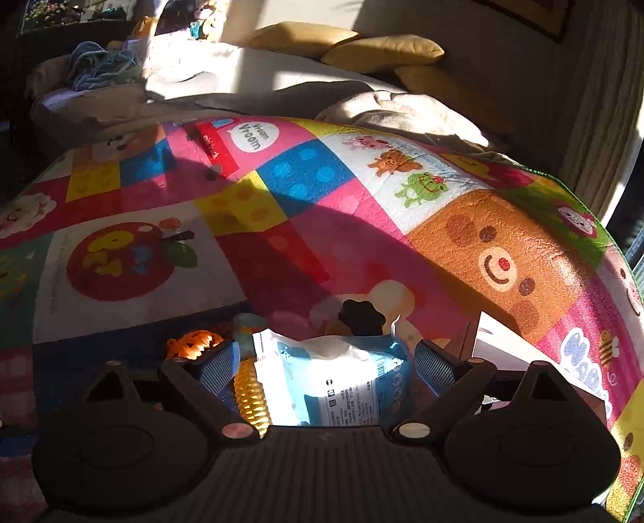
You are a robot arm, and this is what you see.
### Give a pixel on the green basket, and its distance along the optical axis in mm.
Not found

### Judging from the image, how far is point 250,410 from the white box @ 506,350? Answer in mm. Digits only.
225

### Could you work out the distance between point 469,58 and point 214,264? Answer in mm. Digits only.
1105

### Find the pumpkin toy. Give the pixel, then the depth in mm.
193,344, 179 mm

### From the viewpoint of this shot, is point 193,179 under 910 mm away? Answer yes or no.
Yes

